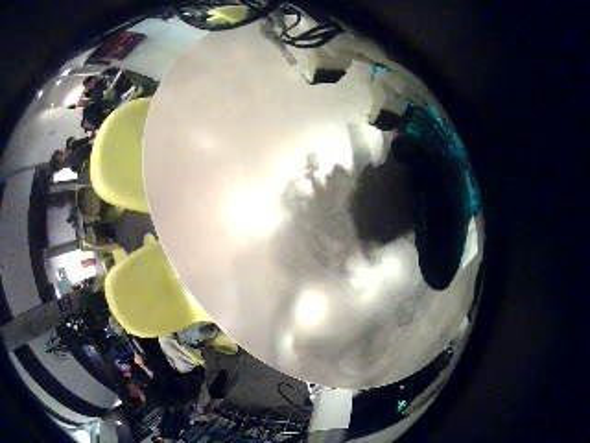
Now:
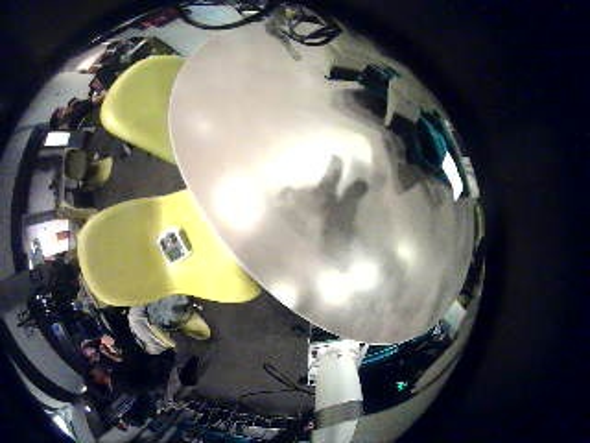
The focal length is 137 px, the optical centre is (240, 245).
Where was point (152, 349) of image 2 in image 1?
[181, 367]
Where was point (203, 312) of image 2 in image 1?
hidden
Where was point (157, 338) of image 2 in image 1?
[186, 357]
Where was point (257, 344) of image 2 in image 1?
hidden
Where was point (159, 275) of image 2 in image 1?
[181, 306]
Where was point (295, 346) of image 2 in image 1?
hidden
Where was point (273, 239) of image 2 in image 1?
[248, 325]
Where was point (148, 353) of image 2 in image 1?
[178, 371]
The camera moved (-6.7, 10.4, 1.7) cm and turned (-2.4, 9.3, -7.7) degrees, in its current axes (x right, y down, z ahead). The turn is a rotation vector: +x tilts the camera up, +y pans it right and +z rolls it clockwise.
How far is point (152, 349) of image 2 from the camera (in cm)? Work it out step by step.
Same point in image 1: (181, 367)
Lens distortion: too large to triangulate
Estimated depth ≈ 77.7 cm
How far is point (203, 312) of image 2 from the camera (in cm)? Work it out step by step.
Same point in image 1: hidden, so can't triangulate
Estimated depth ≈ 126.4 cm
